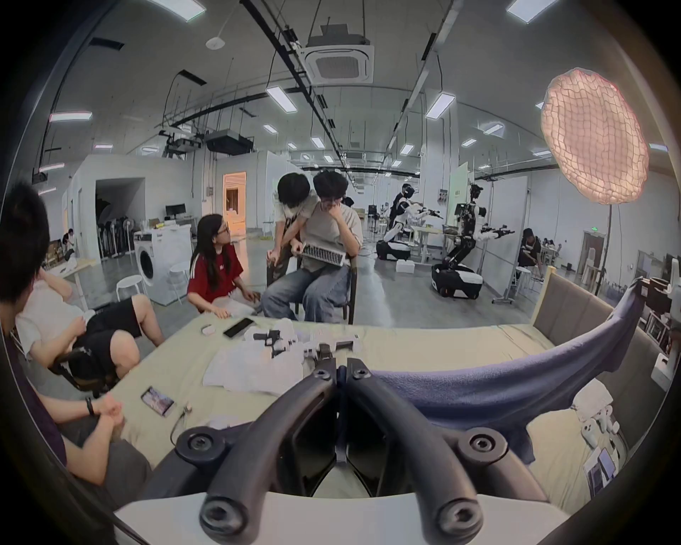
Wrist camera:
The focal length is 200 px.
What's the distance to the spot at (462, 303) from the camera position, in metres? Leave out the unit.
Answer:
2.25
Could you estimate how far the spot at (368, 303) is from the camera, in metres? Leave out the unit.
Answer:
2.28
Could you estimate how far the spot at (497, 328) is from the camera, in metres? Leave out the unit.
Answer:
0.88
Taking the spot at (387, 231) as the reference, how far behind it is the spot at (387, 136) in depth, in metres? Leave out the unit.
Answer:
1.99
